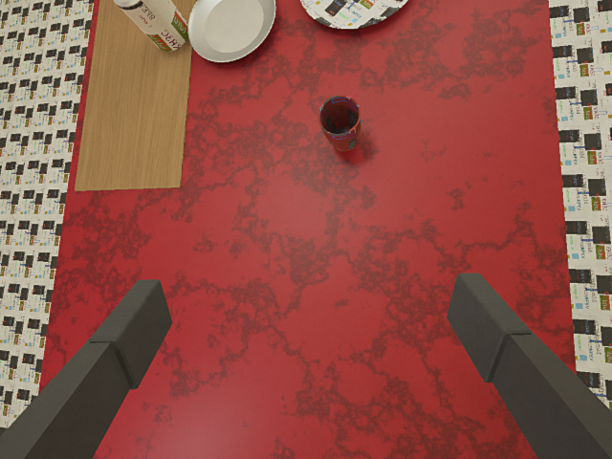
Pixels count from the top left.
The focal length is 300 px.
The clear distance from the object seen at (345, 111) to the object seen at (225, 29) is 0.20 metres.
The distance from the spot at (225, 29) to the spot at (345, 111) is 0.31 metres.
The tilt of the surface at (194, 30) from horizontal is 26°.
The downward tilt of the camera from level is 75°.
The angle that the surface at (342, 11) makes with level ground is 0°.
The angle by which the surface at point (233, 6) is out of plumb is 90°.
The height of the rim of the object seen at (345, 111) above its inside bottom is 0.07 metres.
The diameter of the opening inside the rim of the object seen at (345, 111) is 0.05 metres.
